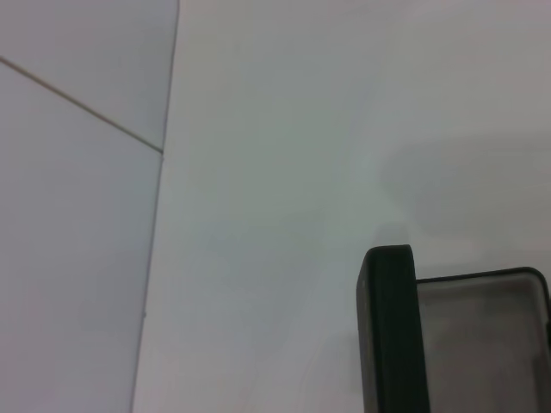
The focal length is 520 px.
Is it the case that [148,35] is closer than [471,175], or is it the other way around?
[471,175]

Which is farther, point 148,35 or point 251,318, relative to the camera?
point 148,35

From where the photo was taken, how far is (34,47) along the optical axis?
0.36m

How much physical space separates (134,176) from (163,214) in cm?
3.8

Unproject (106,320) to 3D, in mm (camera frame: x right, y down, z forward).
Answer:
(-113, 77, 365)

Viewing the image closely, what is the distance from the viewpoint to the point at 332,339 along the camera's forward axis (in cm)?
30.0

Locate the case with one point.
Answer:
(389,335)

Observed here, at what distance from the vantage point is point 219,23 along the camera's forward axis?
477mm

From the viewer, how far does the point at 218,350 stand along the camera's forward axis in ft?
1.13

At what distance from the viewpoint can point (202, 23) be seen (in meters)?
0.49

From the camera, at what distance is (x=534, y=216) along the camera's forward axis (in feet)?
0.85

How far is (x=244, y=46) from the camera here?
443 millimetres

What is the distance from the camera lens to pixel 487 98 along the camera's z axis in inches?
11.62

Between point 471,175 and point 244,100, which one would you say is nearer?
point 471,175

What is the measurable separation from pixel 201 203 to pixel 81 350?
134mm

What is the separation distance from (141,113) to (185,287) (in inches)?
6.12

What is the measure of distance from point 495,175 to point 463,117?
4.2 centimetres

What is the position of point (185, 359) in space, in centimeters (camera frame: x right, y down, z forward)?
(-5.7, 10.3, 35.9)
